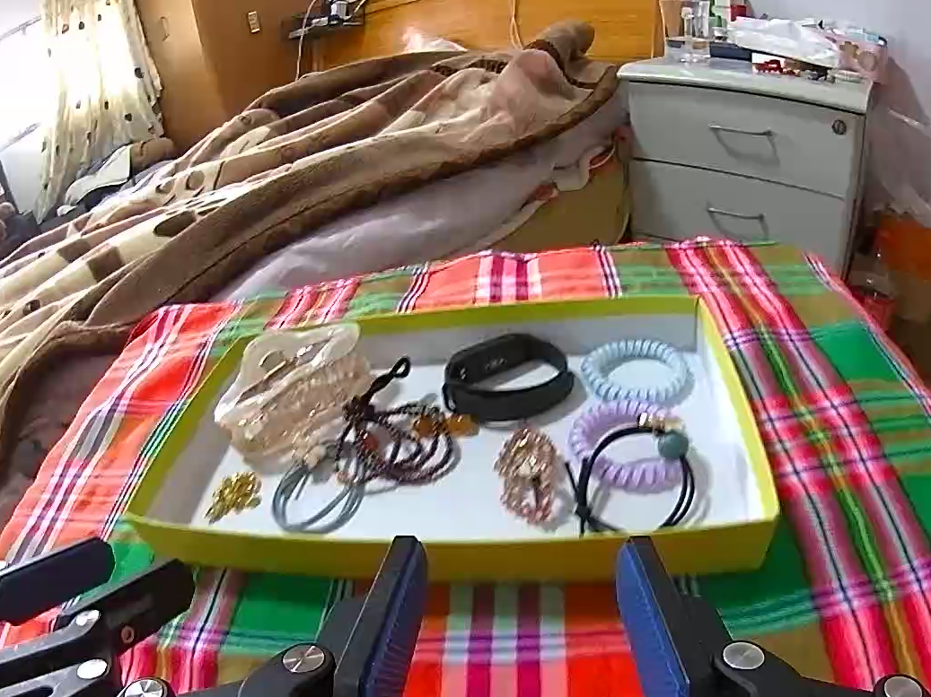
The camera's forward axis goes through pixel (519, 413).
Estimate the camera-relative 3D coordinates of the black wristband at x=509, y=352. Units: inches. Axes: x right, y down, z forward. Answer: [-0.2, -1.3, 11.7]
